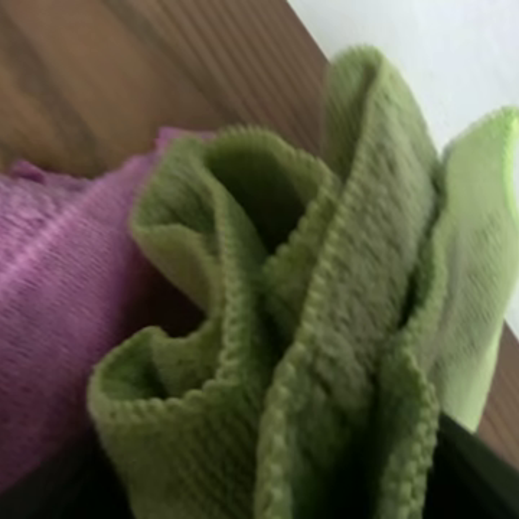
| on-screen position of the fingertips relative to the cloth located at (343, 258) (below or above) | below |
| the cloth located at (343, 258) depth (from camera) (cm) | 8 |
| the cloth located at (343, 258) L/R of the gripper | right |
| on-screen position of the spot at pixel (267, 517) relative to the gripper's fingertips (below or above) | below |
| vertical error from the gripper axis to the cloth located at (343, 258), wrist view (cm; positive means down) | -4 |
